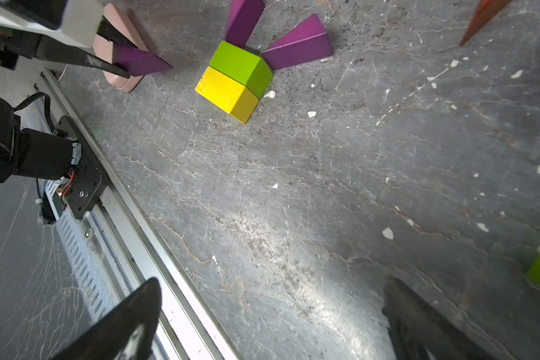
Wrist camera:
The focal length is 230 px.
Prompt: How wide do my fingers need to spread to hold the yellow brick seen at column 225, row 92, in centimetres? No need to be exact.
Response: Close to 3 centimetres.

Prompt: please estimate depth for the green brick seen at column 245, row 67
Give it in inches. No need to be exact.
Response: 9 inches or so.

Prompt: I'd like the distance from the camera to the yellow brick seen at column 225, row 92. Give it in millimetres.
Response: It's roughly 224 millimetres from the lens.

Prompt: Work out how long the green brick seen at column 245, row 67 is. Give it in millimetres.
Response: Probably 65 millimetres.

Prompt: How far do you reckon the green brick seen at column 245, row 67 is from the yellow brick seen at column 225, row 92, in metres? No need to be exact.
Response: About 0.03 metres.

